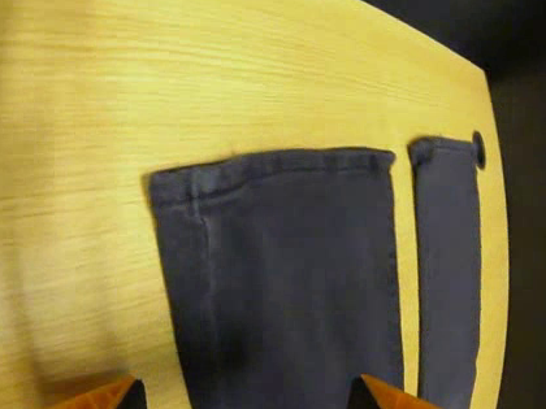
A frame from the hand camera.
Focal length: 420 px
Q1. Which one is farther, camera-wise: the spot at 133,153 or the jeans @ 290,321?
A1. The jeans @ 290,321 is more distant.

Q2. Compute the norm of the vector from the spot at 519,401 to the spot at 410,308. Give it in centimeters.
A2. Somewhere around 50.6 centimeters.

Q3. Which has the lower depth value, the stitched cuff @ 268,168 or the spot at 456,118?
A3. Should be the stitched cuff @ 268,168.

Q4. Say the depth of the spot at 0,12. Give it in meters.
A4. Roughly 0.119 meters.

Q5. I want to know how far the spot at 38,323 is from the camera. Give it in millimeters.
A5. 128 millimeters.

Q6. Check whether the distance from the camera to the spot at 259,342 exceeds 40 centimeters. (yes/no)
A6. No.

